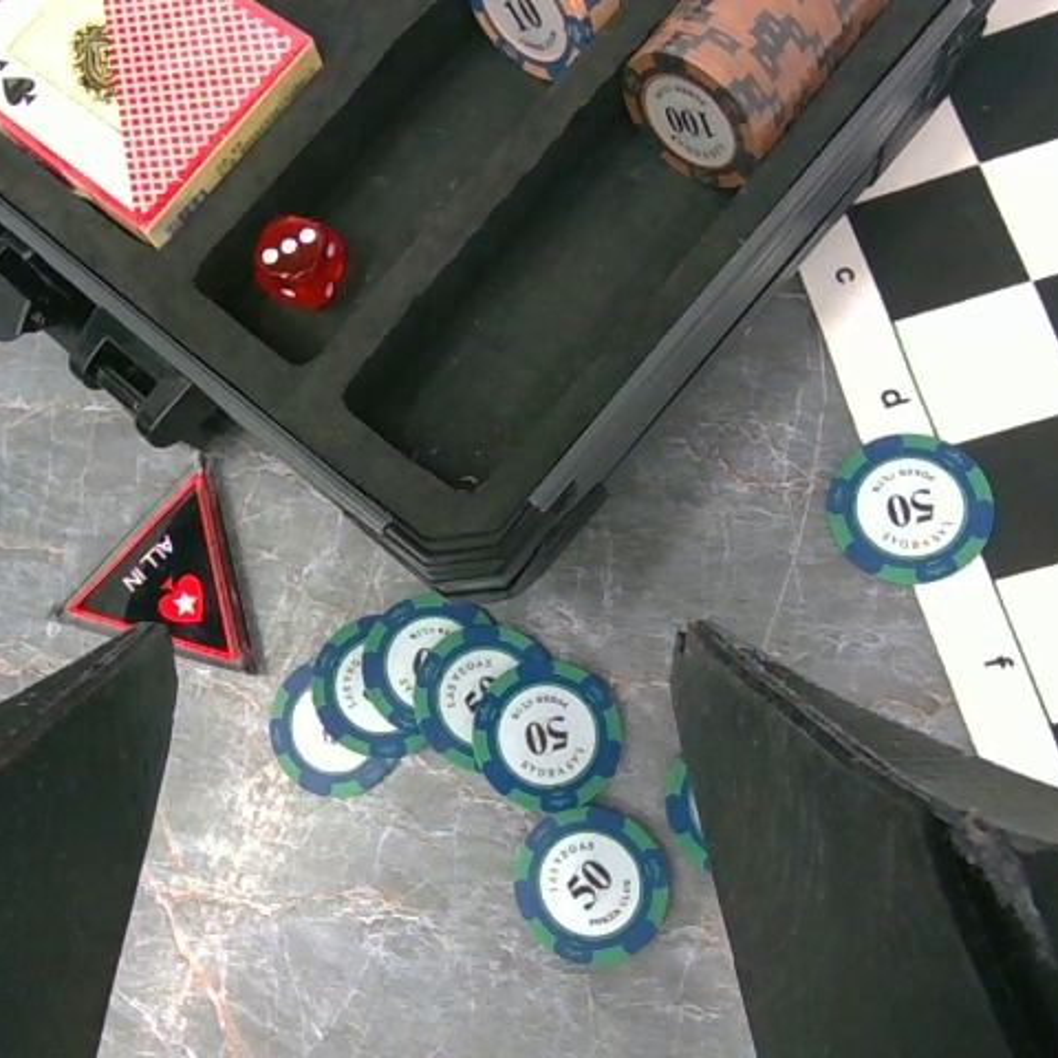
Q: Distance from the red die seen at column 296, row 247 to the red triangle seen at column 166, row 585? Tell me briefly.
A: Straight line: 4.3 inches.
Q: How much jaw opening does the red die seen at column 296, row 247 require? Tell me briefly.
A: That'd be about 0.9 inches.
